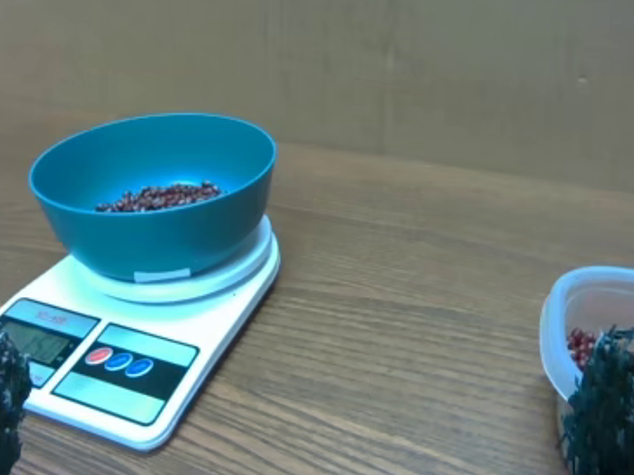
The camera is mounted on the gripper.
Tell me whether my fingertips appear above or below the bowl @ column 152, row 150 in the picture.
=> below
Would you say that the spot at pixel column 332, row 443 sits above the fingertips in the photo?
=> no
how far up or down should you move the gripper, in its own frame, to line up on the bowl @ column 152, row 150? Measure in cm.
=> down: 11.5 centimetres
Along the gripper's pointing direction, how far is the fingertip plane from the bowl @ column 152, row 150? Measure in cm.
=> about 36.0 centimetres
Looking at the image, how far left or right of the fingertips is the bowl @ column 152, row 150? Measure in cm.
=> left: 13.3 centimetres
